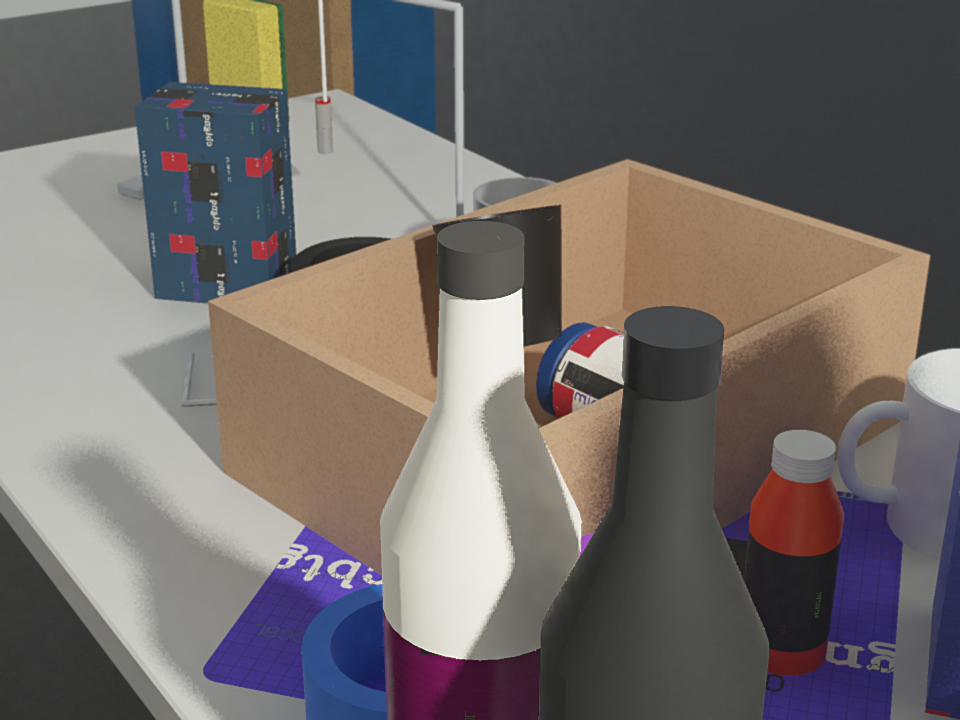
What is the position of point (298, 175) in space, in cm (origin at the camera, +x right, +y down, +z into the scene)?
(-17.7, -18.0, 146.5)

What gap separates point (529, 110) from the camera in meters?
4.108

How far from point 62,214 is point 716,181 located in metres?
2.439

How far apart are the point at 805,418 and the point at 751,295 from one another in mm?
169

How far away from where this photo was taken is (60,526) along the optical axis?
0.905 m

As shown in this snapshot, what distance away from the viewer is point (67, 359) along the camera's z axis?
3.628 feet

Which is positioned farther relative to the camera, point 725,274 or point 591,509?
point 725,274

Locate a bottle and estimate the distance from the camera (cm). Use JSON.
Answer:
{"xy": [795, 551], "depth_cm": 74.4}

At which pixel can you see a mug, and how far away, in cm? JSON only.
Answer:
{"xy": [915, 452], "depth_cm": 86.2}

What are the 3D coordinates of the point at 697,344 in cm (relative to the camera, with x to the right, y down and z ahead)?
(6.4, -0.5, 44.1)

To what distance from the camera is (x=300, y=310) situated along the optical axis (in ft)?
3.098

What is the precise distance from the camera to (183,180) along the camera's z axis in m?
1.150

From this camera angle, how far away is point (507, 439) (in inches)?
21.00

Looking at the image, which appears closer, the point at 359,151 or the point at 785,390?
the point at 785,390

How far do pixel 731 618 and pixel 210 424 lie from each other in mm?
603

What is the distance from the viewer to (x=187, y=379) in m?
1.069

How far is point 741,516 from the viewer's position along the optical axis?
0.913m

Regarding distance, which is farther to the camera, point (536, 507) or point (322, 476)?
point (322, 476)

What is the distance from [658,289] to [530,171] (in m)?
2.554
